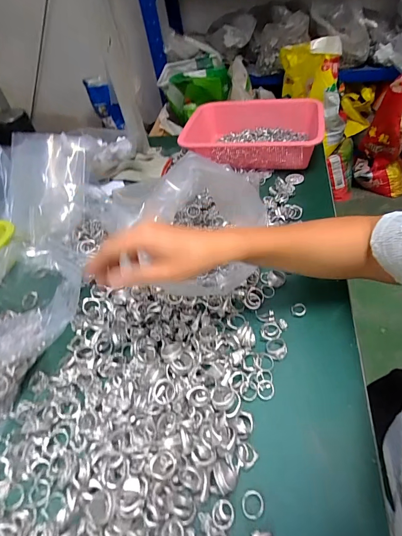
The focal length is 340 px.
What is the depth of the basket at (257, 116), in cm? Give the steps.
Edges: (179, 134), (324, 133)
Physical size ≈ 33.6 cm
Size in the image = √((324 − 179)² + (134 − 133)²) = 145 px
Depth = focal length × physical size / size in the image = 340 × 33.6 / 145 = 78.8 cm
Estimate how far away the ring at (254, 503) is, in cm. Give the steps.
Edges: (252, 489), (252, 521)
Physical size ≈ 2.9 cm
Size in the image = 521 − 489 = 32 px
Depth = focal length × physical size / size in the image = 340 × 2.9 / 32 = 30.8 cm
